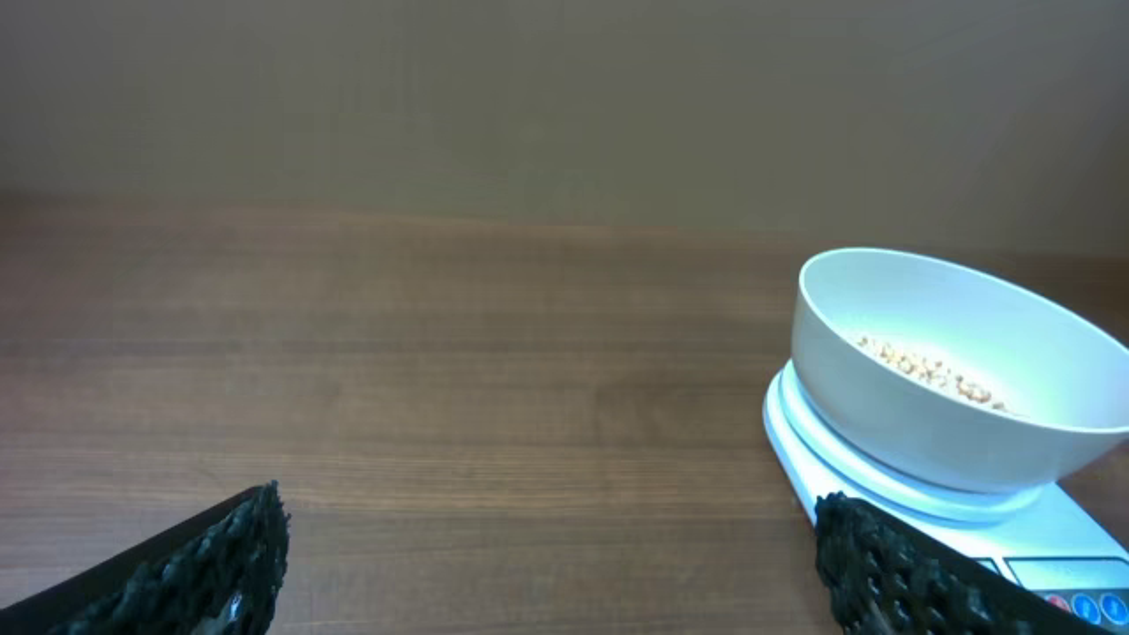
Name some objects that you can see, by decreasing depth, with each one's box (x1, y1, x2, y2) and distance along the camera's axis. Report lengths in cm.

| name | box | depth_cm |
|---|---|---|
| white bowl | [792, 249, 1129, 492] | 31.1 |
| white kitchen scale | [764, 362, 1129, 633] | 28.3 |

